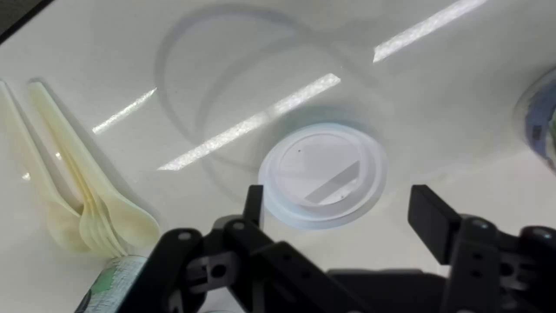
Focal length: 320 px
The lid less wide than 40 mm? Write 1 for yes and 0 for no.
0
